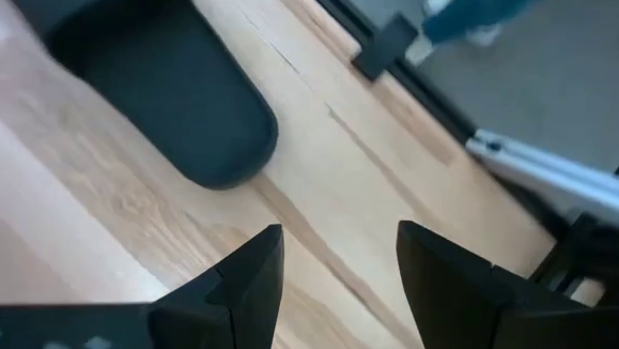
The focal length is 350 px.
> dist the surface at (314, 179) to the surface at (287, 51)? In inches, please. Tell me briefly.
4.1 in
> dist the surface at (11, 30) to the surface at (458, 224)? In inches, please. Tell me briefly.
14.6 in
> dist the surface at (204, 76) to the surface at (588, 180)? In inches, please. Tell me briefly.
10.4 in
